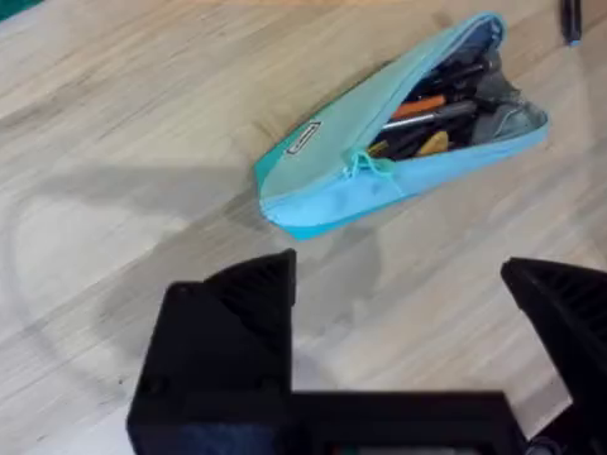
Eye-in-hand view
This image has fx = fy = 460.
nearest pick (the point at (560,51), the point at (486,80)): the point at (486,80)
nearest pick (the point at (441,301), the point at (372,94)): the point at (372,94)
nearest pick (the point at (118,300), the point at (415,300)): the point at (118,300)
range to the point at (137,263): 36.0 centimetres
